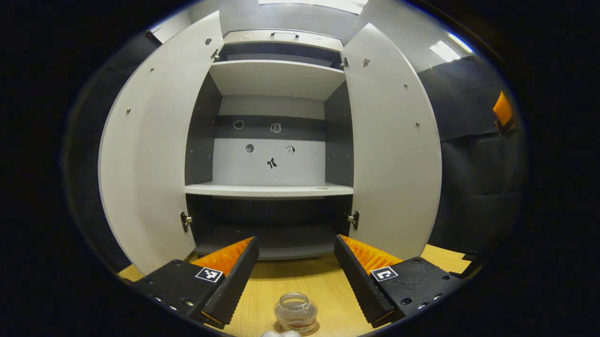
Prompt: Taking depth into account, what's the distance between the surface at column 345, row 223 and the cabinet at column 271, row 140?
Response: roughly 0.452 m

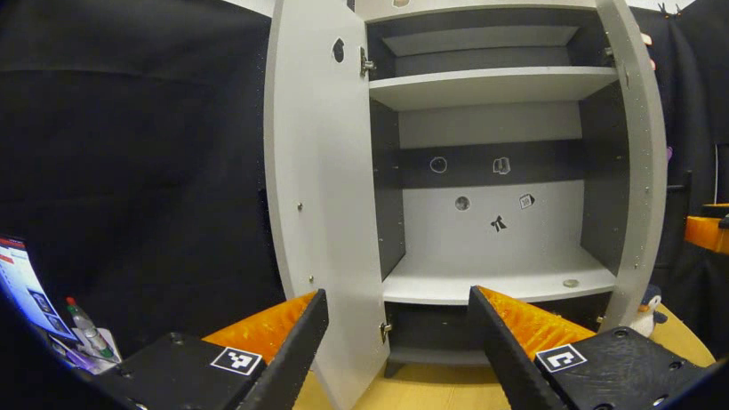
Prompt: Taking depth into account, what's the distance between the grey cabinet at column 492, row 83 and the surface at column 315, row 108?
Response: roughly 0.319 m

